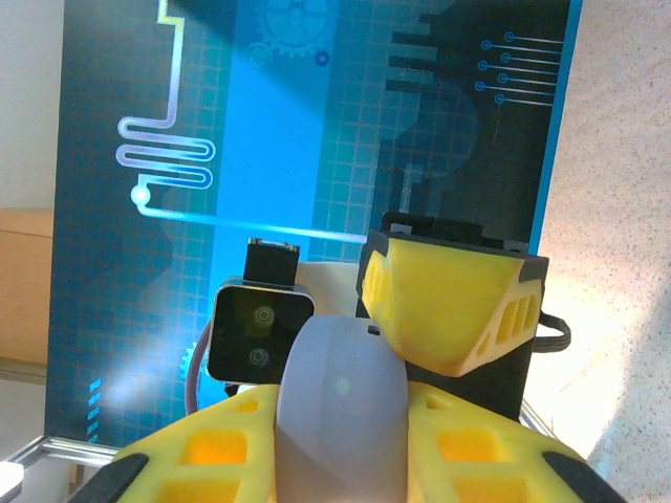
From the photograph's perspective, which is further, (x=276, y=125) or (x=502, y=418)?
(x=276, y=125)

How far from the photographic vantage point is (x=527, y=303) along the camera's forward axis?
11.1cm

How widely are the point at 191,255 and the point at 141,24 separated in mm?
458

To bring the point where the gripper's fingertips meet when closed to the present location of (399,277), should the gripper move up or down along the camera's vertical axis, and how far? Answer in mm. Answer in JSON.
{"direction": "up", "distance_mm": 29}

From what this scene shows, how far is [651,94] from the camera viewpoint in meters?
0.46

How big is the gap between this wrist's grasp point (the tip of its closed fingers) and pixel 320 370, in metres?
0.02

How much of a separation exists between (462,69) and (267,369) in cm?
74.8

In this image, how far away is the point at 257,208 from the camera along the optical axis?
0.81 metres

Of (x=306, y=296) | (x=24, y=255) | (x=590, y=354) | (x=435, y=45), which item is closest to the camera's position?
(x=306, y=296)

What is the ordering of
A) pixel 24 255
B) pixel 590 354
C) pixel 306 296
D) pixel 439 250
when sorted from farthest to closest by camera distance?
pixel 24 255 > pixel 590 354 > pixel 306 296 > pixel 439 250

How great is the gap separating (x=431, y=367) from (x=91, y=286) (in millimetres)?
928

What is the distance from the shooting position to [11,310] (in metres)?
1.88

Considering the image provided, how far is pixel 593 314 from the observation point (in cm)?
51.3

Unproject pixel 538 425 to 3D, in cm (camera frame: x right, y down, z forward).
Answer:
(30.2, 25.6, 61.1)

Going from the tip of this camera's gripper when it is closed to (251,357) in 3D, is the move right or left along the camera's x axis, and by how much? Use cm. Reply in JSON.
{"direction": "left", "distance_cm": 3.7}

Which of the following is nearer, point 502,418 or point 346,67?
point 502,418

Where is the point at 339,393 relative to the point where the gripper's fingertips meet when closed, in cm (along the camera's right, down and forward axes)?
(-0.1, -0.9, -1.7)

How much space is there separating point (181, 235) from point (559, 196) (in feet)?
2.27

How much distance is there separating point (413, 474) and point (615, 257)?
1.756 ft

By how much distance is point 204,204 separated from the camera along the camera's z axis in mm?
813

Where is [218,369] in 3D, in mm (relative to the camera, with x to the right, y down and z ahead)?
(-49, 47, 168)

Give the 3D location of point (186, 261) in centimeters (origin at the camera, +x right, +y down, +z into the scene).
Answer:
(-30.5, 1.2, 82.7)

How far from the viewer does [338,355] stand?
8.4cm

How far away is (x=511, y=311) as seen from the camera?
0.332 feet

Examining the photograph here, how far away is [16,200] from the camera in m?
1.64

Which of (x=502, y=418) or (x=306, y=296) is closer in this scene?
(x=502, y=418)

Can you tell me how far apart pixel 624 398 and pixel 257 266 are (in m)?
0.45
